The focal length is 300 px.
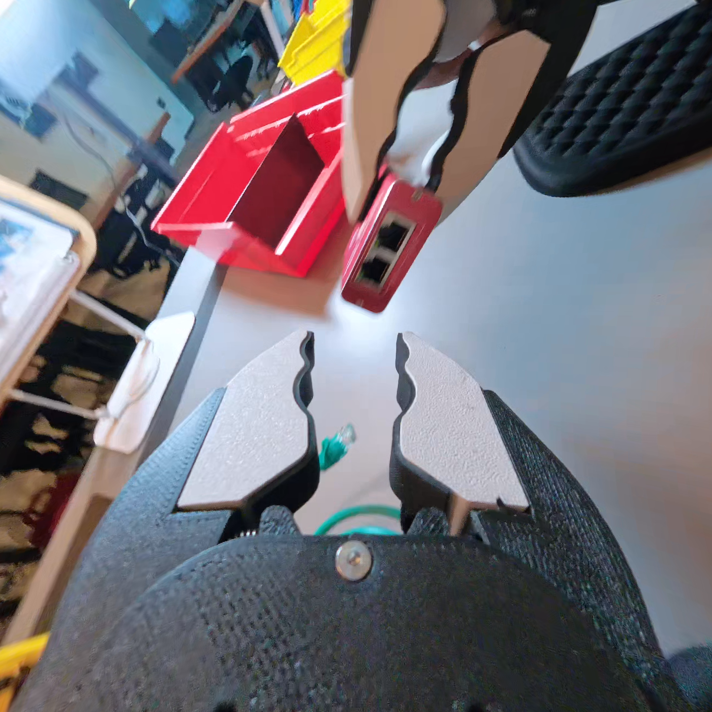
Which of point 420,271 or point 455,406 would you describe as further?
point 420,271

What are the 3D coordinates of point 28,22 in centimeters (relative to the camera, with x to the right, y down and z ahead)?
(-51.2, -52.0, 46.6)

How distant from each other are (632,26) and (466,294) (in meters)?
0.287

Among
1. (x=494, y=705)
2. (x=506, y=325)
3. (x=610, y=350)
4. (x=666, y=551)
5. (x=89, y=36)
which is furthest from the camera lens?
(x=89, y=36)

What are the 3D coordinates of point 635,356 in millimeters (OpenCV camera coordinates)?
(159, 0, 169)

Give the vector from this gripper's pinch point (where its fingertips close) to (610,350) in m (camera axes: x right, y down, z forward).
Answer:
(0.151, 0.006, 0.033)

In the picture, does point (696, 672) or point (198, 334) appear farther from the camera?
point (198, 334)

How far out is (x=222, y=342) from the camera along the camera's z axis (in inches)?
16.18

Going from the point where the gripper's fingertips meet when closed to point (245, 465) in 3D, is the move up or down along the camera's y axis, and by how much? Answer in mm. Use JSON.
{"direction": "down", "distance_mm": 35}

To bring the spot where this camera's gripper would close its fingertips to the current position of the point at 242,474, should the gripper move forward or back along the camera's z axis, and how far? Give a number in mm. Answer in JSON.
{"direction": "back", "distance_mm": 77}

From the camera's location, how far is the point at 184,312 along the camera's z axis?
0.507 m

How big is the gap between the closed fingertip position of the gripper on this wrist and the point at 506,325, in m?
0.131

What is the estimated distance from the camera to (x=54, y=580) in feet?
1.238

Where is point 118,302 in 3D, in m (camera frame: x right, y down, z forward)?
(-2.506, -0.570, 3.157)

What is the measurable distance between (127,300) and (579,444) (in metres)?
3.848

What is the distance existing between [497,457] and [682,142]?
0.268m

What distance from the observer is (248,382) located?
96 millimetres

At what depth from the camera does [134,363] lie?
518mm

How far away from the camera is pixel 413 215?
0.119 meters

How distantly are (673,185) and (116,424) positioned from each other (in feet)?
2.216

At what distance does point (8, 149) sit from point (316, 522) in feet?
17.924

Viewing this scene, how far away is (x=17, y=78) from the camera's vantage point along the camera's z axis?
0.474 metres

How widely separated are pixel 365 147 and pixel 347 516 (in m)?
0.223

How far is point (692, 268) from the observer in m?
0.172

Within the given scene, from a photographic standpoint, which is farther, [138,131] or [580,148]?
[138,131]

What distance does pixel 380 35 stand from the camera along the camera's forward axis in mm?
115

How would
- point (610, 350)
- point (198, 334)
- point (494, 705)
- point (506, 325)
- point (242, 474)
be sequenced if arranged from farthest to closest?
point (198, 334), point (506, 325), point (610, 350), point (242, 474), point (494, 705)
